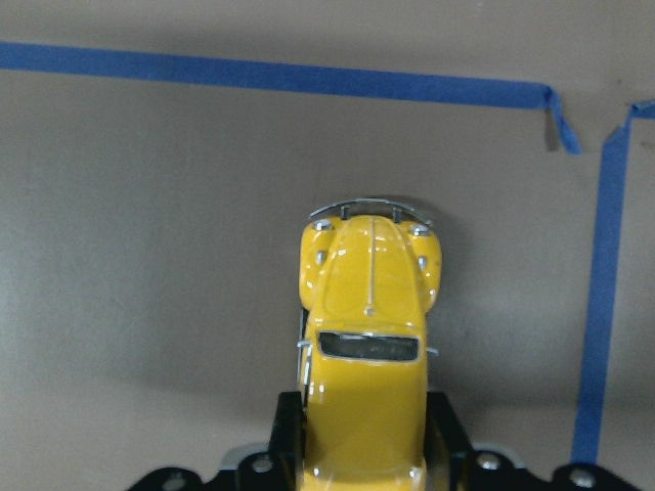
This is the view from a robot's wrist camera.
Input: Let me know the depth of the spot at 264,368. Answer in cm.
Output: Around 18.4 cm
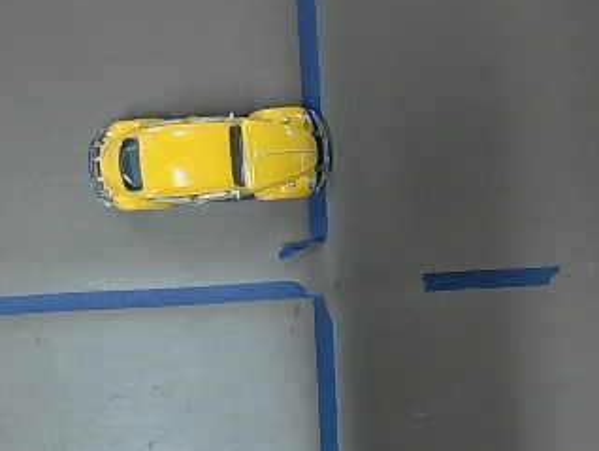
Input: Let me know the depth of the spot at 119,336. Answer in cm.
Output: Around 49.0 cm
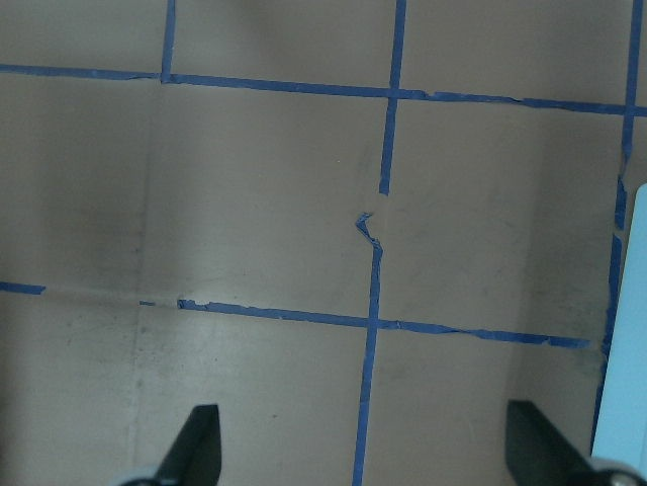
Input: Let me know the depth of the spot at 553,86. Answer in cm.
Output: Around 46.6 cm
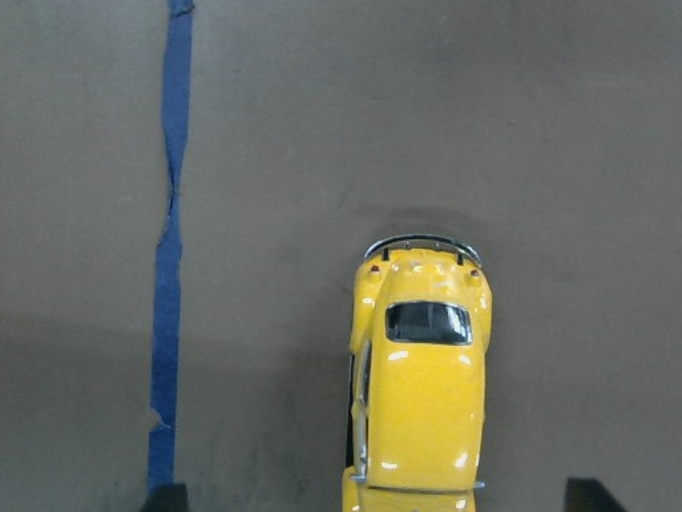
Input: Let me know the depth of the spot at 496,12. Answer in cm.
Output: Around 22.2 cm
